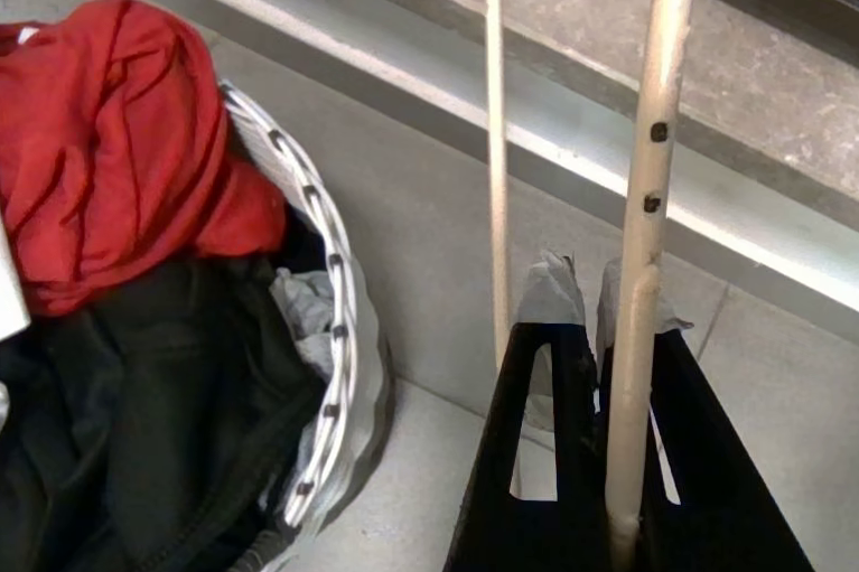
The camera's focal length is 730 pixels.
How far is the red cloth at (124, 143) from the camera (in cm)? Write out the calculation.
Real size ≈ 12.6 cm
Edge pixels: (84, 4), (159, 262)
Size in the image = √((159 − 84)² + (262 − 4)²) = 269 px
Depth = focal length × real size ÷ size in the image = 730 × 12.6 ÷ 269 = 34.2 cm
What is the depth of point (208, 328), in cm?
36.8
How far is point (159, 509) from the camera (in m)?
0.330
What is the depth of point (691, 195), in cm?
63.5
